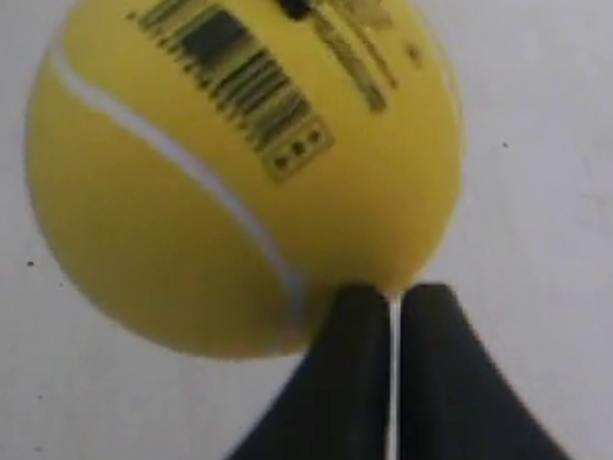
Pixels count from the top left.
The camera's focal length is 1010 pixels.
Q: Does the spot at (x=411, y=436) lie beyond 45 mm of the camera?
A: yes
Q: State how much farther from the camera the spot at (x=34, y=11) is than the spot at (x=609, y=230). Report lengths in mm. Reply in plain English.
A: 81 mm.
Q: Let me know the depth of the ball located at (x=240, y=168). Report lengths in mm. Reply in plain English.
A: It's 111 mm away.
Q: Looking at this photo, would you say the spot at (x=279, y=246) is nearer to the camera than the spot at (x=306, y=425)?
A: no
Q: Find the depth of the spot at (x=384, y=227). Report lengths in mm. Reply in plain English.
A: Estimated at 117 mm.
Q: Taking 240 mm as the threshold, is the spot at (x=329, y=291) beyond it from the camera?
A: no
Q: In three-dimensional space, how far apart are the ball located at (x=240, y=168) and the spot at (x=34, y=11), in mm? Reply in plain English.
A: Roughly 286 mm in a straight line.
Q: How far is the spot at (x=411, y=436) away from the spot at (x=384, y=227), in mm? Reply in plain English.
A: It comes to 30 mm.
